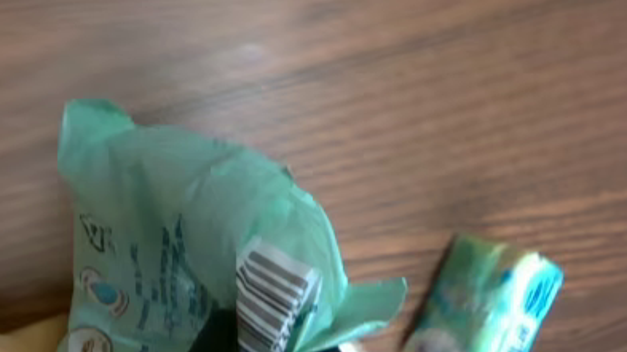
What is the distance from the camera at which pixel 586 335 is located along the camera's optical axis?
1.044 ft

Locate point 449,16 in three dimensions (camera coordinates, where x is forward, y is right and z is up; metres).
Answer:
(0.287, 0.073, 0.087)

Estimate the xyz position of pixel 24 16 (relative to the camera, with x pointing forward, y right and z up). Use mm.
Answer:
(227, -135, 74)

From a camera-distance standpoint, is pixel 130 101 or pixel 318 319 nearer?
pixel 318 319

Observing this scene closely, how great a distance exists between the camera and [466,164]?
0.961 feet

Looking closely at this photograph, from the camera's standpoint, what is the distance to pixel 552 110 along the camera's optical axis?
1.008ft

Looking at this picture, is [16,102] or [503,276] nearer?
[16,102]

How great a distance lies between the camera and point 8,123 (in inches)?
8.92

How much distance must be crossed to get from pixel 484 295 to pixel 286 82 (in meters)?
0.143

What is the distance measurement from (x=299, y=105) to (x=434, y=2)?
9.5 centimetres

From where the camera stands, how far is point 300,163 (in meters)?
0.266

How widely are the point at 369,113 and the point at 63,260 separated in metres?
0.169

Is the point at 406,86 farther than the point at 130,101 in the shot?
Yes

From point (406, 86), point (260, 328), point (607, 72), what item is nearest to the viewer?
point (260, 328)

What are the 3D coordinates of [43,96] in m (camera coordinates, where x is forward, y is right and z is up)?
(0.231, -0.127, 0.037)

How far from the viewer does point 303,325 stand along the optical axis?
80 millimetres

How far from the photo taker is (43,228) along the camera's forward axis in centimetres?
23.3

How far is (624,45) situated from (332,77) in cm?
18.2

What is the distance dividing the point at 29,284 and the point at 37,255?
0.014m

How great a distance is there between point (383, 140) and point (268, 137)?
6.2cm

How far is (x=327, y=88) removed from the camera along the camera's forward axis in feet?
0.884

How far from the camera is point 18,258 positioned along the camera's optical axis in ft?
0.754

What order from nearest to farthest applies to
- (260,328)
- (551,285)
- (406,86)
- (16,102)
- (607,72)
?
(260,328) → (16,102) → (551,285) → (406,86) → (607,72)
